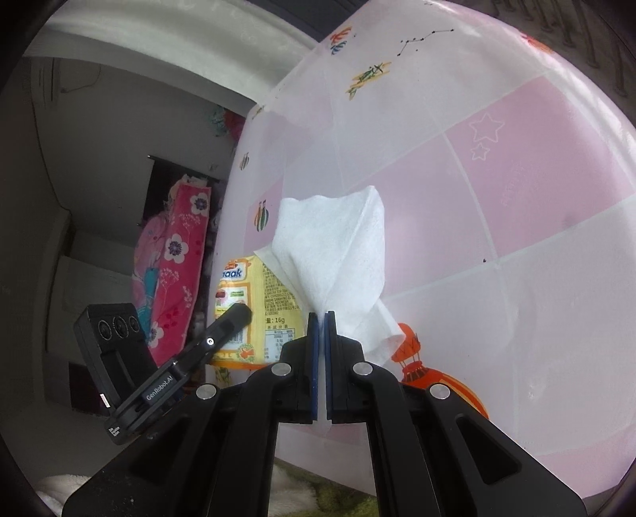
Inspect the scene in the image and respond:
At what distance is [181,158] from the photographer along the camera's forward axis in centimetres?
195.3

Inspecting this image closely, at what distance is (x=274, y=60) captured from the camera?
64.8 centimetres

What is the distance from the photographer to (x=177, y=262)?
1740 mm

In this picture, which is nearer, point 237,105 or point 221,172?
point 237,105

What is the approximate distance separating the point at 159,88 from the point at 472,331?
2177 millimetres

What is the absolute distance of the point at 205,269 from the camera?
2.046m

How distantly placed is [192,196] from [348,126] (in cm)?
225.9

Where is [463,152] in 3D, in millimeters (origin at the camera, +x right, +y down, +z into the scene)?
(116, -91, 167)

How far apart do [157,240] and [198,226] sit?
18.77 inches

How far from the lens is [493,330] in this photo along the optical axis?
13.0 cm

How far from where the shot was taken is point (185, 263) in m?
1.788

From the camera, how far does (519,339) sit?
0.375 ft

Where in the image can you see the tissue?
[334,247]

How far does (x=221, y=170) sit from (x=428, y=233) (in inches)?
95.40

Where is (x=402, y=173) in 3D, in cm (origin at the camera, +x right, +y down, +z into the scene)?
(7.4, -8.3, 21.3)

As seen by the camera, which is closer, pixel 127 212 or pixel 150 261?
pixel 150 261

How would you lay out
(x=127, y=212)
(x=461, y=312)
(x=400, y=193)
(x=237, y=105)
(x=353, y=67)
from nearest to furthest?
(x=461, y=312) < (x=400, y=193) < (x=353, y=67) < (x=237, y=105) < (x=127, y=212)

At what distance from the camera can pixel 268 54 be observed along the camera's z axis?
0.623m
